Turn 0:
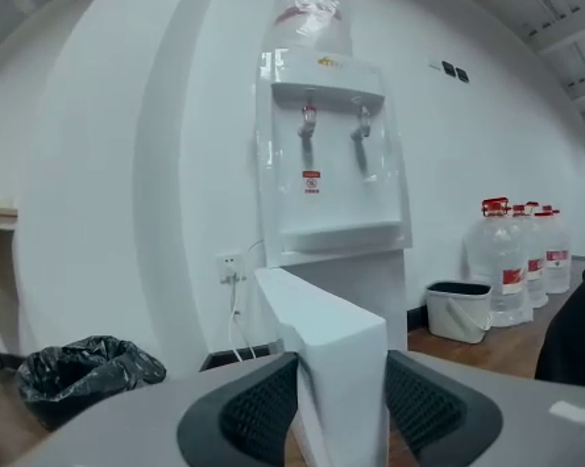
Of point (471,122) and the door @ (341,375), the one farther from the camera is point (471,122).
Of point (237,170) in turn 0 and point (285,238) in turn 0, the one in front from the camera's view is point (285,238) in turn 0.
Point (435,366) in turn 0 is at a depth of 0.053 m.
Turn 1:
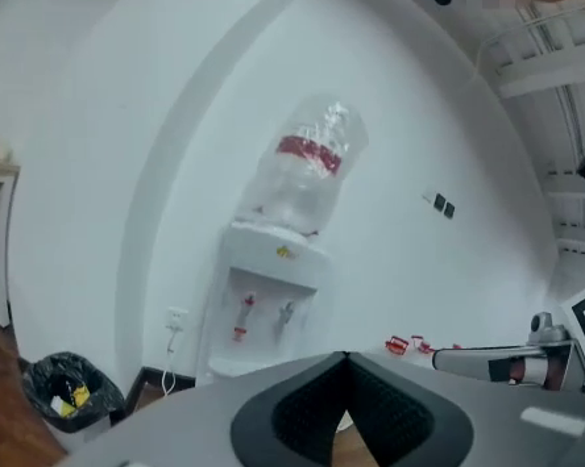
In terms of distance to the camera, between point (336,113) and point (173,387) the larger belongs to point (173,387).
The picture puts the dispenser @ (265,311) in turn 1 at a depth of 0.536 m.
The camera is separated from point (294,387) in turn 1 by 0.068 m.
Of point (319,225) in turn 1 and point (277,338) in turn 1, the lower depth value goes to point (277,338) in turn 1.
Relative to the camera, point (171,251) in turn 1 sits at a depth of 0.740 m.
